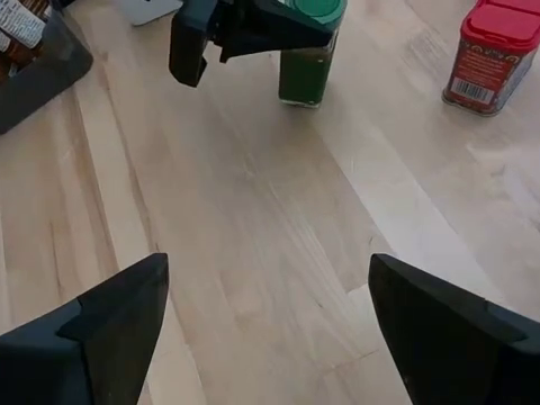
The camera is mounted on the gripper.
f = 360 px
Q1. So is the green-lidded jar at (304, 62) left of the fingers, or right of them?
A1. right

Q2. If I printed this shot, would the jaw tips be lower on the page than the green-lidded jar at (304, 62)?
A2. Yes.

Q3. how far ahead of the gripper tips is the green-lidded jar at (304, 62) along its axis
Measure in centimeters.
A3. 23.0cm ahead.

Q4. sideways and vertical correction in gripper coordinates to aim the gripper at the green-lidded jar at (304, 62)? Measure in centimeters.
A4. Move 4.8cm right and 6.0cm up.

